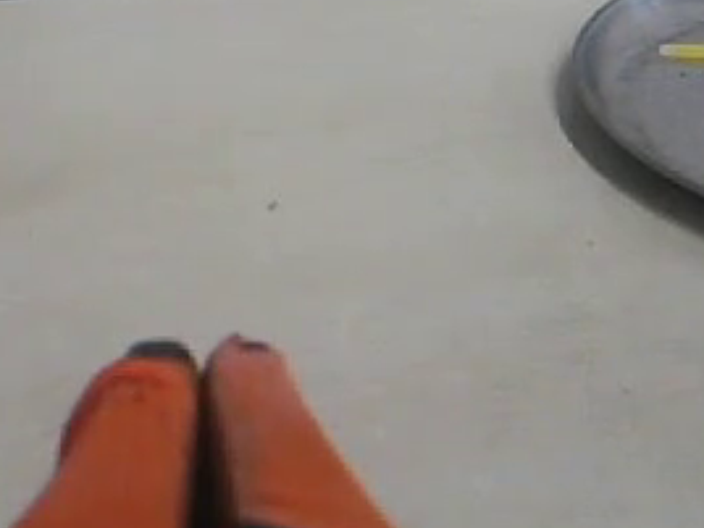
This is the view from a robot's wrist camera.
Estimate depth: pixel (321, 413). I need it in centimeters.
39.7
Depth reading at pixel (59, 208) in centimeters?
48.9
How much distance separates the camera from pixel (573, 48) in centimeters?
56.3
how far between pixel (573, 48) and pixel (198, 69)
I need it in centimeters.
16.5
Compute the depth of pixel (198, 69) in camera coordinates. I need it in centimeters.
58.2
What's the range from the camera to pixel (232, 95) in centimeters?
56.0
